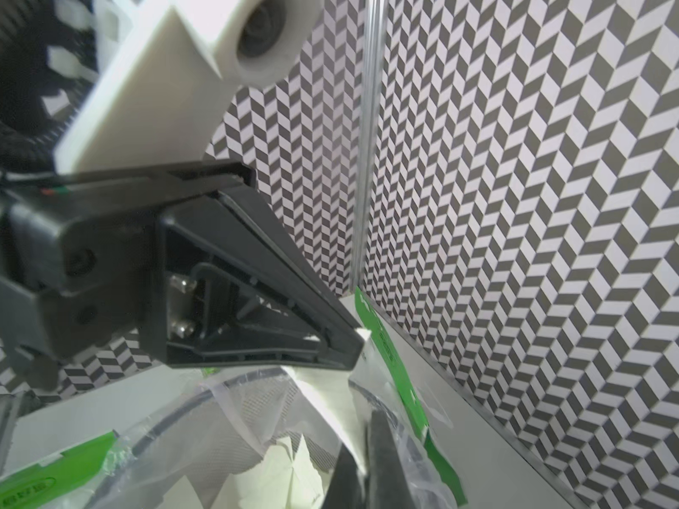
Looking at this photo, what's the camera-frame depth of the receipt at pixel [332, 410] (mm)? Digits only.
92
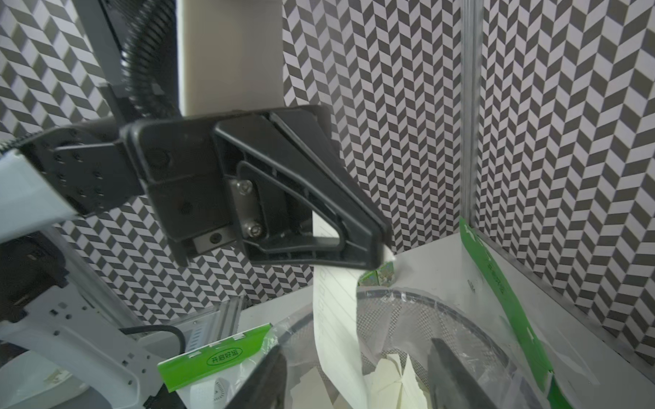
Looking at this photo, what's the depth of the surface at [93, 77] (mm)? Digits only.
478
